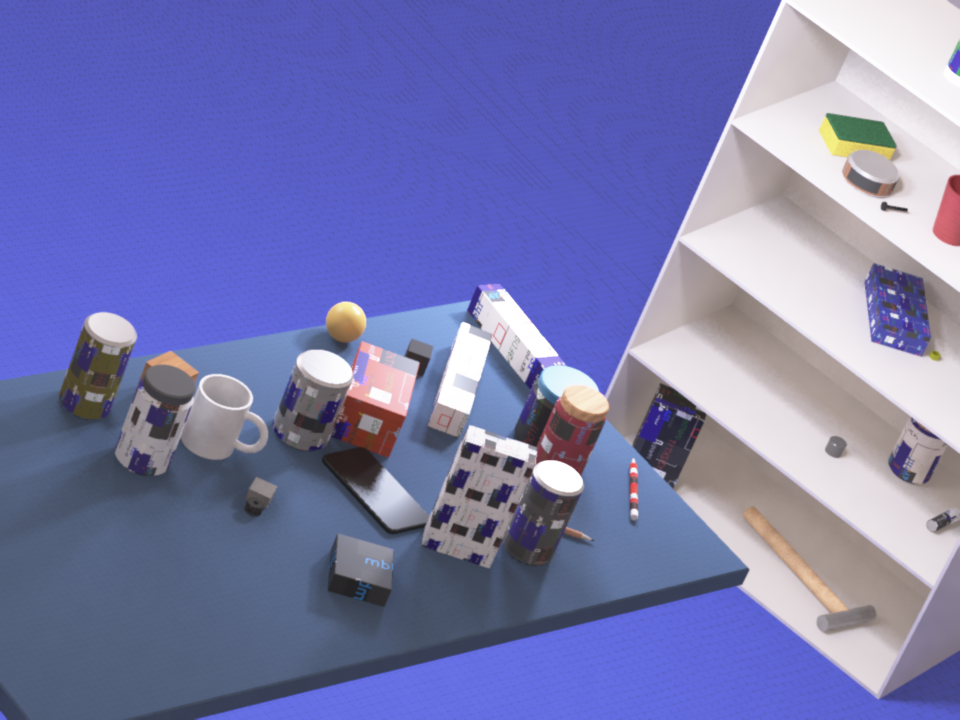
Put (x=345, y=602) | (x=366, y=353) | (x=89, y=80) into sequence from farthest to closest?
1. (x=89, y=80)
2. (x=366, y=353)
3. (x=345, y=602)

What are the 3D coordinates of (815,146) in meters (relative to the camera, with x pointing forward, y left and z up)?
(6.259, -0.524, 0.334)

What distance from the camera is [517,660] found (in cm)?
612.2

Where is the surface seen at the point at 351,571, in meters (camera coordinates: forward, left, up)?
(4.780, 0.153, -0.252)

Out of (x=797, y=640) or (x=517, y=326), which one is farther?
(x=797, y=640)

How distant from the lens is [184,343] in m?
6.50

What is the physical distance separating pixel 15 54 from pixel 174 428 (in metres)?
2.35

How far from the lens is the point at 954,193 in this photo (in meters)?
6.10

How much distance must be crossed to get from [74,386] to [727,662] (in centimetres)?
174.1

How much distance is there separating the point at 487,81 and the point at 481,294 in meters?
2.21

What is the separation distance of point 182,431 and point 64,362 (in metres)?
1.45

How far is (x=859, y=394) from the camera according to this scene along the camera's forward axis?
6593 millimetres

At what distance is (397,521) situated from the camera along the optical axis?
16.164 feet

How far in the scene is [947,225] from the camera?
6135mm

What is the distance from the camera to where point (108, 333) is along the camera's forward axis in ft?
15.86

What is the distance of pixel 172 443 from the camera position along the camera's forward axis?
4819 mm

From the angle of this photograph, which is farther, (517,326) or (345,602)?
(517,326)
